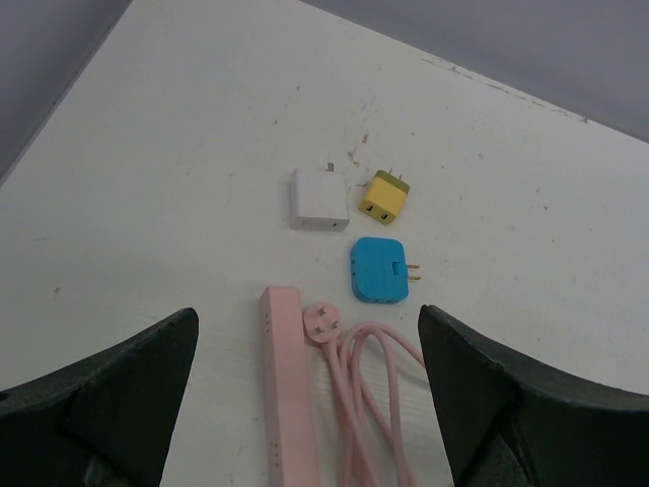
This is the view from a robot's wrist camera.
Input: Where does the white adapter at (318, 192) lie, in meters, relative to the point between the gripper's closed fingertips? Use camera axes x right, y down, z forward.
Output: -0.004, -0.079, 0.245
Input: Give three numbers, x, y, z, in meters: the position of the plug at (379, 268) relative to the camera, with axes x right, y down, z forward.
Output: 0.048, 0.021, 0.389
